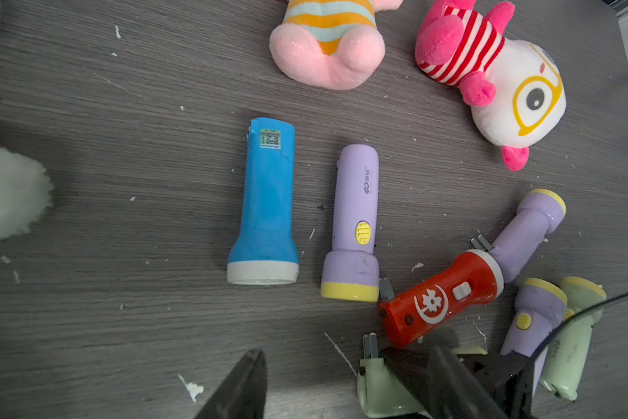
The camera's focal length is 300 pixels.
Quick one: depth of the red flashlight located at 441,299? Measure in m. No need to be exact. Approximately 0.26 meters
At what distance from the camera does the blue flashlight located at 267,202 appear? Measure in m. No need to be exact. Approximately 0.21 meters
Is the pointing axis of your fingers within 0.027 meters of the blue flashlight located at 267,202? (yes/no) No
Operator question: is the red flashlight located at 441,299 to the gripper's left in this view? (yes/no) No
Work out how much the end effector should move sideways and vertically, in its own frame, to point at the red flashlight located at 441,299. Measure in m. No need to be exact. Right 0.08 meters / down 0.10 meters
